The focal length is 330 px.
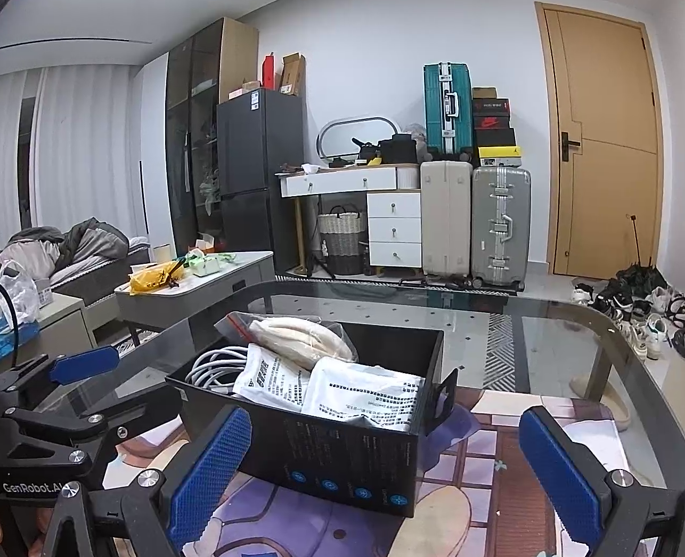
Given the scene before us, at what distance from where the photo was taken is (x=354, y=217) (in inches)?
85.52

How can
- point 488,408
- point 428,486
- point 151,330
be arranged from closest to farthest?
1. point 428,486
2. point 488,408
3. point 151,330

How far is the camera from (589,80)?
1.512 m

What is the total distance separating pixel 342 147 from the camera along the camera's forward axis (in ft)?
7.812

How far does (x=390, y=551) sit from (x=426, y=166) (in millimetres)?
1928

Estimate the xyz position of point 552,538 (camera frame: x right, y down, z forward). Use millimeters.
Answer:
(119, 150, 115)

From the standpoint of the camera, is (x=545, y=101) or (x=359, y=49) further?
(x=359, y=49)

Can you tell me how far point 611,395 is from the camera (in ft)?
0.788

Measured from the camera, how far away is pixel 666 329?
854 millimetres

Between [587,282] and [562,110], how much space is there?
126.6 centimetres

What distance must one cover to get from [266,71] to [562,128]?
2.311 metres

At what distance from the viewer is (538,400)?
24.4 cm

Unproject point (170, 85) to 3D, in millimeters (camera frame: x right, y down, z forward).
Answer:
(-1759, -1949, 2497)

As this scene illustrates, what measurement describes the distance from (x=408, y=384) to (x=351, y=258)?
6.826ft

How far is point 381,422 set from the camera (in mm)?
188

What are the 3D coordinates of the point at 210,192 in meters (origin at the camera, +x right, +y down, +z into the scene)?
(-1.165, -0.770, 2.633)

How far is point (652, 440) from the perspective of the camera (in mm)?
156

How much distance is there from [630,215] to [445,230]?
4.778ft

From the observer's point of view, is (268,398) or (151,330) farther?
(151,330)

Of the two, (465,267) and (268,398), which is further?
(465,267)

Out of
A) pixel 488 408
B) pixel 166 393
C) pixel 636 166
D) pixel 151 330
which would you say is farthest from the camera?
pixel 636 166

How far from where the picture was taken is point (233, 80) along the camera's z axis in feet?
7.752

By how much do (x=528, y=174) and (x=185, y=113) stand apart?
284.1 centimetres
